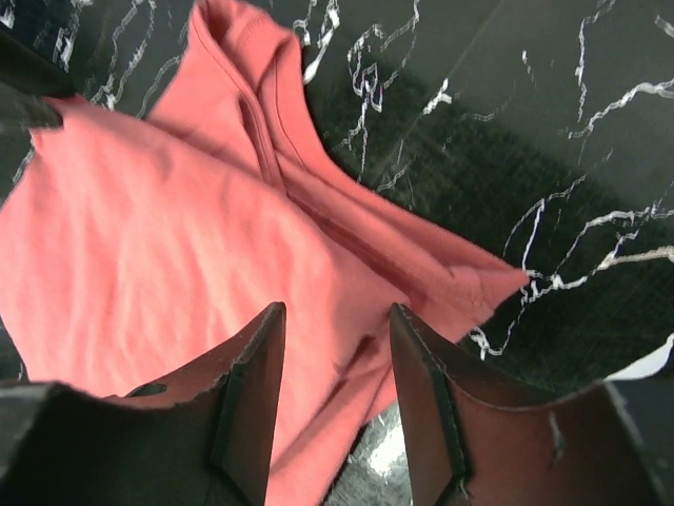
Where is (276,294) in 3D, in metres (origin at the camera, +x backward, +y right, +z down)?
(-0.176, -0.028, 0.016)

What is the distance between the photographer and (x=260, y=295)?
0.585ft

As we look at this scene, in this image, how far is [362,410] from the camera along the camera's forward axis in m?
0.185

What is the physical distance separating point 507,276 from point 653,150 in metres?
0.067

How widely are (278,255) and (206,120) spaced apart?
0.309ft

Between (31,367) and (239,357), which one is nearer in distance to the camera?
(239,357)

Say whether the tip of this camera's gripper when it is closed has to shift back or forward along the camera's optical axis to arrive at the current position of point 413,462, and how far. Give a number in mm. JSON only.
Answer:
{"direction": "back", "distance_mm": 43}

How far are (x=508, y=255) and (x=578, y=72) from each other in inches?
2.91

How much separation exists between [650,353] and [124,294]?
9.00 inches

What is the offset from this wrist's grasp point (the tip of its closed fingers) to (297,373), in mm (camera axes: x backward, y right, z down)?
(-26, -17, 30)

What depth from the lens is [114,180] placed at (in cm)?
20.8

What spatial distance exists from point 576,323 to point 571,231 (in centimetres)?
3.5

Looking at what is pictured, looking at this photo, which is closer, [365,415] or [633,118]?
[633,118]

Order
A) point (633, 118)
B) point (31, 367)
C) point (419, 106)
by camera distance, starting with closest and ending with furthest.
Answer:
1. point (633, 118)
2. point (419, 106)
3. point (31, 367)

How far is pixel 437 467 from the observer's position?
0.079 meters

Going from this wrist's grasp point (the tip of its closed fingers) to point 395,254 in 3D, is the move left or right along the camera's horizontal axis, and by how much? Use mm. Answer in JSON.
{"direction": "right", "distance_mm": 24}

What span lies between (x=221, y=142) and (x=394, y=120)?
0.288ft

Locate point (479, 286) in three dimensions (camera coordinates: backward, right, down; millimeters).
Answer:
(-159, 53, 11)

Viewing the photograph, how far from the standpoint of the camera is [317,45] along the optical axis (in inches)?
8.03

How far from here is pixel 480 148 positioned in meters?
0.171

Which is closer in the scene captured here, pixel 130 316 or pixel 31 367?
pixel 130 316

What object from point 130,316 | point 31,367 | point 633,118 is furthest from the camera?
point 31,367

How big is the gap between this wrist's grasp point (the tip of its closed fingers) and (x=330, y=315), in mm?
14

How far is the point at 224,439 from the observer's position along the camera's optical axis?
2.84 inches

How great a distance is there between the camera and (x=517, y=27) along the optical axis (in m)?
0.163

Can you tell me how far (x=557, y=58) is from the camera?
157 millimetres

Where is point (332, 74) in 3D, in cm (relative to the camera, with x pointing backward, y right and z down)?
(-20.1, -0.4, -9.0)
